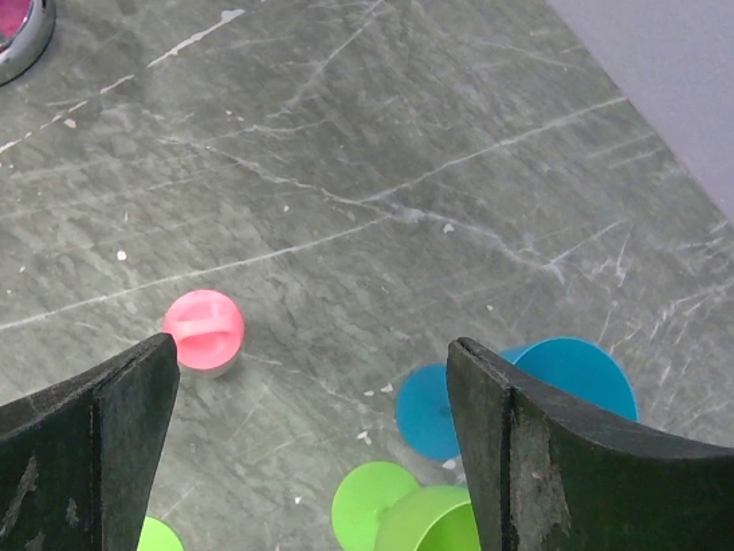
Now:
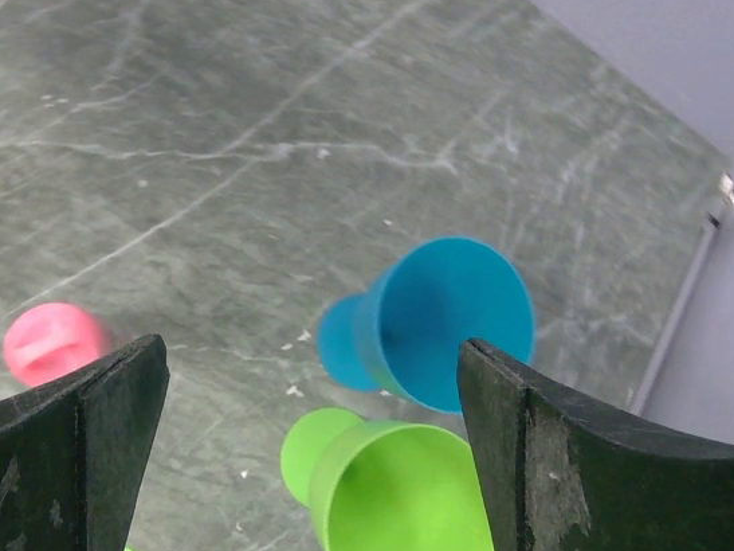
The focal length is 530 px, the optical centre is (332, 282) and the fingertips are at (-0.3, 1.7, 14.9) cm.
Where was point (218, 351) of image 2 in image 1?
[307, 377]
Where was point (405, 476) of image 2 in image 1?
out of view
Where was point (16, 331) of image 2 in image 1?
[179, 306]
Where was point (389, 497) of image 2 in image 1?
out of view
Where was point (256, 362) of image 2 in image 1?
[338, 398]
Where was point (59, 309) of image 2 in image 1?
[219, 298]
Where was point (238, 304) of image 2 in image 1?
[337, 340]
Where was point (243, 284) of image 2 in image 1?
[347, 324]
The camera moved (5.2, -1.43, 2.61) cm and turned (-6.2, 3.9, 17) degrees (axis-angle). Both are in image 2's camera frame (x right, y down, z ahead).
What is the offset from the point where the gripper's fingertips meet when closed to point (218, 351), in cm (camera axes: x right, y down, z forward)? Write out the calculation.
Match in image 1: (307, 377)
Lens distortion: small
Without the rotation = (307, 377) rotated by (6.2, -3.9, -17) degrees = (292, 328)
Parallax in x = 292 - 218 = 74 px
Pixels from centre = 292 - 332 = -40 px
Depth = (focal length * move right - pixels from centre * move ahead) / parallax = (530 * 5.2 - (-40) * 2.61) / 74 = (2756 - (-104.4)) / 74 = 2860.4 / 74 = 38.7 cm
Right of the camera = (x - centre x) * depth / focal length = (218 - 332) * 38.7 / 530 = -8.3 cm
Down from the camera = (y - centre y) * depth / focal length = (351 - 282) * 38.7 / 530 = 5.0 cm
From the fingertips = (right, down, depth) - fingertips = (-8.3, 5.0, 38.7) - (-0.3, 1.7, 14.9) = (-8.0, 3.3, 23.8) cm
Would the fingertips close on that exact spot? no
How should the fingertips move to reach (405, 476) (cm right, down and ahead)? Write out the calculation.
Match in image 1: out of view, so can't triangulate
Depth ~ 30.8 cm
Right of the camera = (x - centre x) * depth / focal length = (405 - 332) * 30.8 / 530 = 4.2 cm
Down from the camera = (y - centre y) * depth / focal length = (476 - 282) * 30.8 / 530 = 11.3 cm
From the fingertips = (right, down, depth) - fingertips = (4.2, 11.3, 30.8) - (-0.3, 1.7, 14.9) = (4.5, 9.6, 15.9) cm
Would the fingertips close on that exact spot? no
